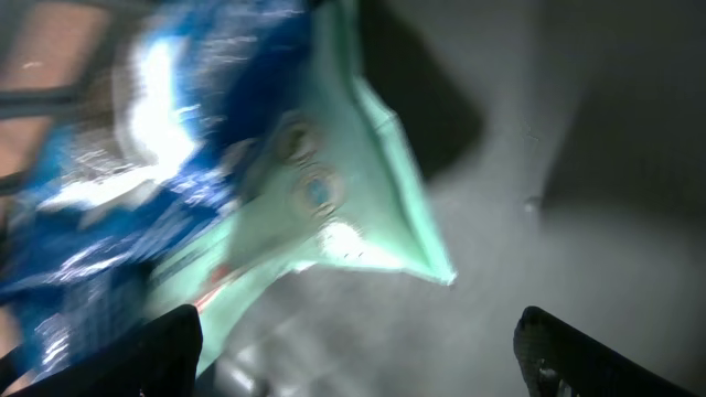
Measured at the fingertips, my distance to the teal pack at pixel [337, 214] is 3 cm.
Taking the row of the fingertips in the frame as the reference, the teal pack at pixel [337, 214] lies above it.
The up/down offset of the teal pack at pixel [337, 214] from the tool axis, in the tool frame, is 3 cm up.
